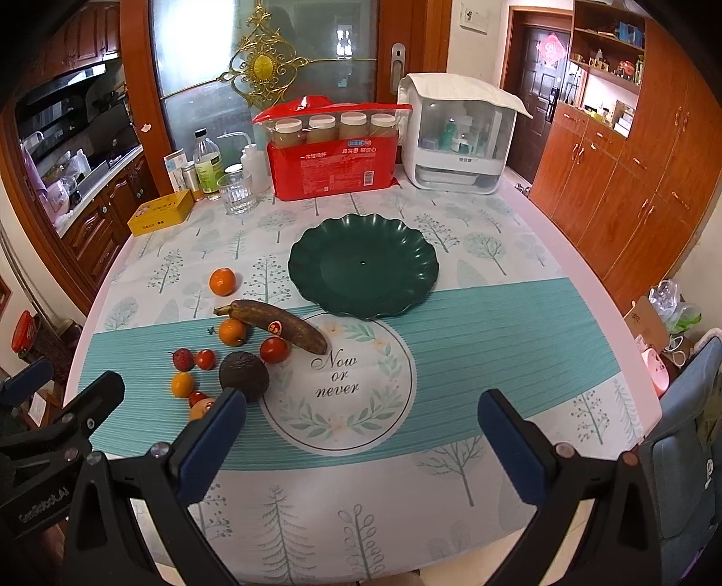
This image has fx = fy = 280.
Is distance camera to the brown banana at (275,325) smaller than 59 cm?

yes

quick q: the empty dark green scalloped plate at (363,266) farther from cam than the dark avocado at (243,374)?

yes

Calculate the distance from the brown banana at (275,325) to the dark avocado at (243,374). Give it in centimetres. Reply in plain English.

Straight-line distance, the brown banana at (275,325) to the dark avocado at (243,374): 8.5 cm.

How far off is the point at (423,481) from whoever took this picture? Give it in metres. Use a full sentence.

The point at (423,481) lies at roughly 0.260 m from the camera.

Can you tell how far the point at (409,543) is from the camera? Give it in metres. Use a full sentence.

From the lens, the point at (409,543) is about 0.213 m away.

